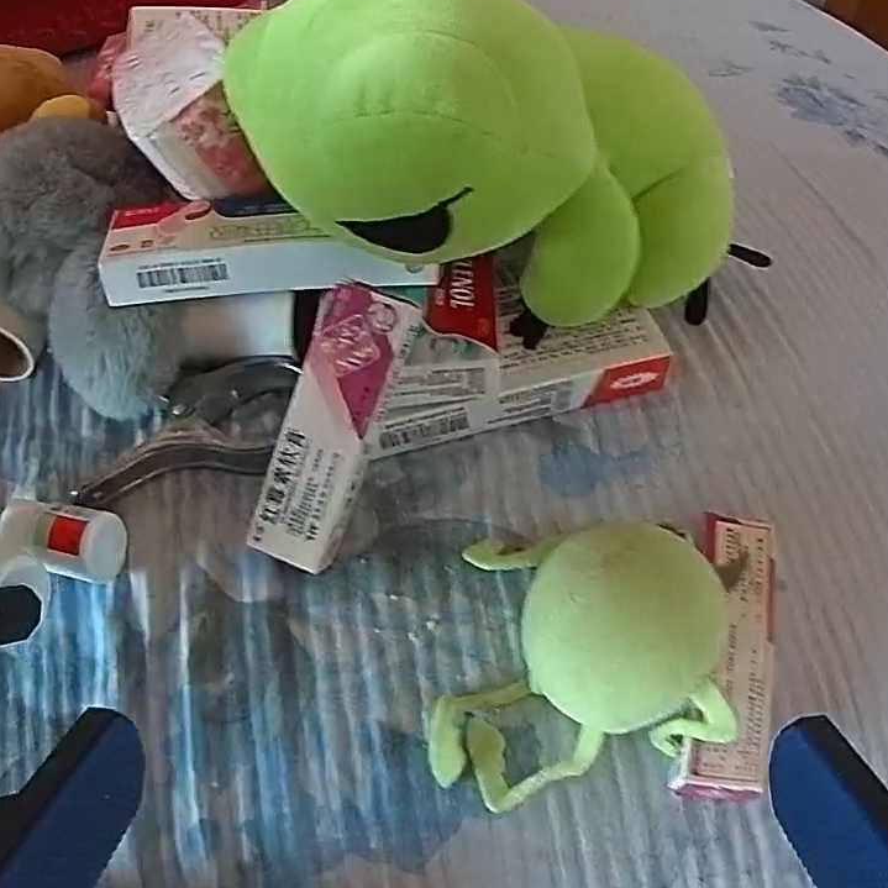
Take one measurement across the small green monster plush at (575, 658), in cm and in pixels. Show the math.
Real span ≈ 7.2 cm
Edges: (558, 540), (591, 765)
Span in the image = √((591 - 558)² + (765 - 540)²) = 227 px
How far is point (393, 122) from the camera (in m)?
0.181
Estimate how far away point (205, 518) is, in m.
0.290
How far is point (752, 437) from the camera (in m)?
0.303
